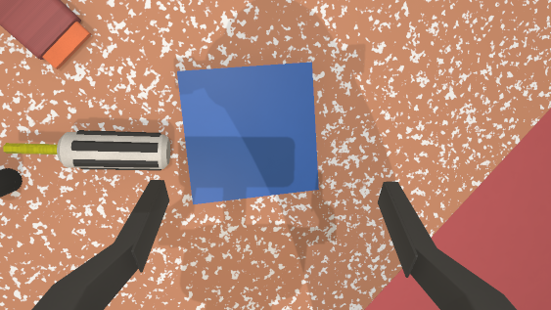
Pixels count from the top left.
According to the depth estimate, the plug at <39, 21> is 7.2 in from the camera.
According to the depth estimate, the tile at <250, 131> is 8.6 in from the camera.
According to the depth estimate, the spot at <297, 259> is 9.9 in from the camera.
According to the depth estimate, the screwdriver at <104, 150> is 7.4 in from the camera.
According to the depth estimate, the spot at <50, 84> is 7.8 in from the camera.
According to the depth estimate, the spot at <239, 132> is 8.5 in from the camera.
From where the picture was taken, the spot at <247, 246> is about 9.5 in away.
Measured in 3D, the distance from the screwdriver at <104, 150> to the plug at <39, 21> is 3.5 in.
